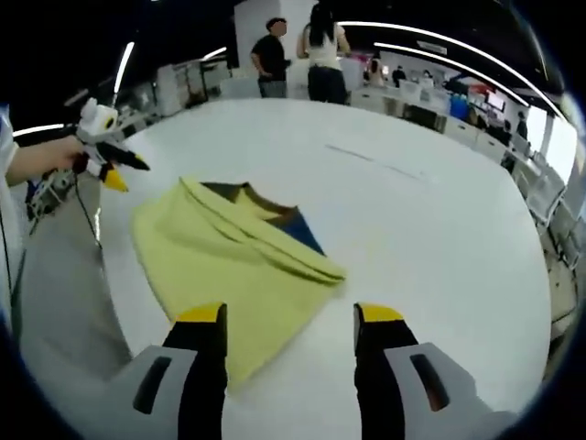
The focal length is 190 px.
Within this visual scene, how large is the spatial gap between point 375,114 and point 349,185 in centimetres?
75.1

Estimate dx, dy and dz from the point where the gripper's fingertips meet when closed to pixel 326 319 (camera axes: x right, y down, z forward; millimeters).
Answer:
(26, 44, 50)

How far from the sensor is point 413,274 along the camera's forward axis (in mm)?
202

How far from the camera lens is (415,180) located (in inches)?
14.01

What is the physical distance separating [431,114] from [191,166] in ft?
10.58

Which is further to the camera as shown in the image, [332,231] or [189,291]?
[332,231]

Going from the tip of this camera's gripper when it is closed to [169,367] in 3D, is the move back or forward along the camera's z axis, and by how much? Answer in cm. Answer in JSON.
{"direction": "back", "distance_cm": 8.3}

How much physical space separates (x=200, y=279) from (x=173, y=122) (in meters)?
1.40

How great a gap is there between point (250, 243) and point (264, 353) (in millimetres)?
137

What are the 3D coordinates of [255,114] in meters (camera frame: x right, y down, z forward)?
(-0.172, -0.530, 0.850)

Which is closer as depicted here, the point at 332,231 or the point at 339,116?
the point at 332,231

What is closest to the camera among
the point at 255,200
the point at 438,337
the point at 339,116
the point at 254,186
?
the point at 438,337

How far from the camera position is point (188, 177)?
371mm

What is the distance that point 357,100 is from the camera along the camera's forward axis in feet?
6.20

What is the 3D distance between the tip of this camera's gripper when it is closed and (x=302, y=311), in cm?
5.9

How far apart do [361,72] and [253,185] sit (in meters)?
2.48

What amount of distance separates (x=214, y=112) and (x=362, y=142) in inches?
40.52

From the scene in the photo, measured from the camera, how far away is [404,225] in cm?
26.3

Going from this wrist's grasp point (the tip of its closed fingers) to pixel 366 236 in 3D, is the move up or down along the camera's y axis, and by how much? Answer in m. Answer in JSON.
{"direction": "up", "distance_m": 0.034}

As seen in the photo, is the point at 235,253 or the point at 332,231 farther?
the point at 332,231

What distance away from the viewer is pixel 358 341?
7.9cm

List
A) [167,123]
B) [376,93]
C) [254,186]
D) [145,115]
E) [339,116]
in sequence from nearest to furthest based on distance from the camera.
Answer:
[254,186] → [339,116] → [167,123] → [376,93] → [145,115]

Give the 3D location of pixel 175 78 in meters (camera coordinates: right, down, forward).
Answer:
(-3.162, -3.952, 3.585)

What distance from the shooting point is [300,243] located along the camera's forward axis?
0.24 m

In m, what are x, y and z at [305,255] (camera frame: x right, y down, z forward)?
(0.018, 0.040, 0.224)

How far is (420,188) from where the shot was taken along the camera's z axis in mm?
334

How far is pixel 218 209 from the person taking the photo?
0.30 metres
